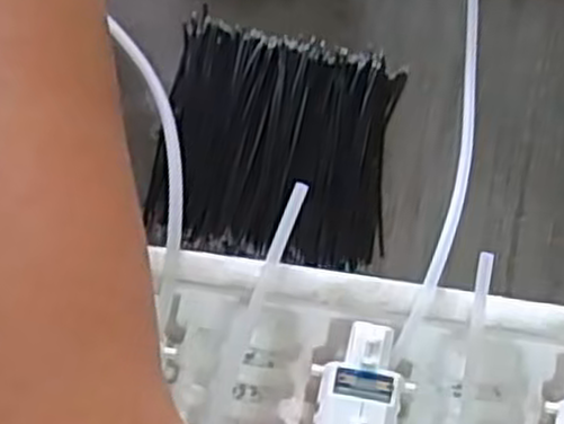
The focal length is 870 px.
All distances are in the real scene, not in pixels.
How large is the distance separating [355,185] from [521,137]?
0.062 m

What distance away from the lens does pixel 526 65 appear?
0.309m

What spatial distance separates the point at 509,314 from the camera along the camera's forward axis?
0.775ft

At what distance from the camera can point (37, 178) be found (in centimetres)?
19.6

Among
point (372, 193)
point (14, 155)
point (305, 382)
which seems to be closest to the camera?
point (14, 155)

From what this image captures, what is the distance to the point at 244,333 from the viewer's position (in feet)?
0.897

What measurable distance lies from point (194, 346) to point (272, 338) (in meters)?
0.030

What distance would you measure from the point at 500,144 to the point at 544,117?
20 mm

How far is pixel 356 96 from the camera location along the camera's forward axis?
0.300 m

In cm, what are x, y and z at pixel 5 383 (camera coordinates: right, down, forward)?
(-5.3, 3.3, 17.9)

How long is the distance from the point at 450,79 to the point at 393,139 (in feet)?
0.099

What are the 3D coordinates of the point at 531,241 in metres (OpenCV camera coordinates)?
(0.084, 0.010, 0.285)

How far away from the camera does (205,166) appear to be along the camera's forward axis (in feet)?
0.982

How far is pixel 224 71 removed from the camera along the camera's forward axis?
0.312 meters

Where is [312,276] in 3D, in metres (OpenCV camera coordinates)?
(0.009, 0.018, 0.245)

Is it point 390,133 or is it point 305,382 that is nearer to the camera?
point 305,382

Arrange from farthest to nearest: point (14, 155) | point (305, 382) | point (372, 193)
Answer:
point (372, 193), point (305, 382), point (14, 155)

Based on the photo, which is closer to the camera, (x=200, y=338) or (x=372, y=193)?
(x=200, y=338)

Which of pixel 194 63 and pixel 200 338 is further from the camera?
pixel 194 63

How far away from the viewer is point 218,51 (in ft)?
1.029

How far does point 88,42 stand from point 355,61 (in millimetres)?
108

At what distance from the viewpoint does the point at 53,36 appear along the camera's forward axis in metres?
0.216

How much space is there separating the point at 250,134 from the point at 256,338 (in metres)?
0.071
